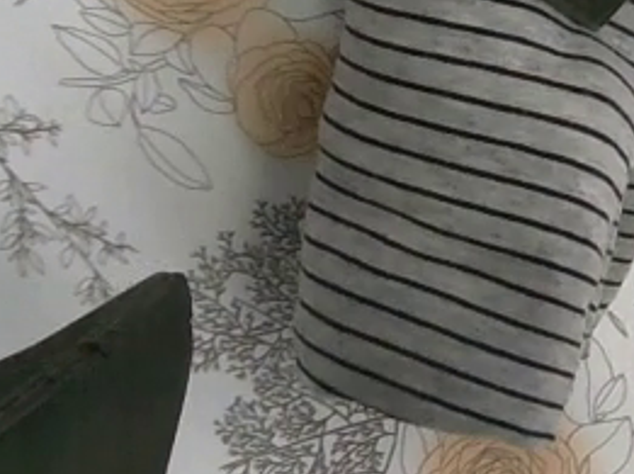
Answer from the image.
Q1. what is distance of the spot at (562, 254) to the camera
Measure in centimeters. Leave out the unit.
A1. 16.7

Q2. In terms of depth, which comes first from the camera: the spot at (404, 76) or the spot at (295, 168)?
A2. spot at (404, 76)

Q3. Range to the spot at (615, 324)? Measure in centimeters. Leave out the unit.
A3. 22.3

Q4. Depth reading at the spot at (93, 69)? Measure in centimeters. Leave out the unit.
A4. 22.2

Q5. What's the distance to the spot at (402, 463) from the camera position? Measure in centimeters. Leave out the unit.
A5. 23.4

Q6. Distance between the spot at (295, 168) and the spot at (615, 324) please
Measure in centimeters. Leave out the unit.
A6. 8.4

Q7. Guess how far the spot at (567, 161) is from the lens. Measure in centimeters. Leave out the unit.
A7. 16.6

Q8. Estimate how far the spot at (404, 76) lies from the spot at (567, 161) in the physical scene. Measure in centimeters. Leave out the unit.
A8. 3.3

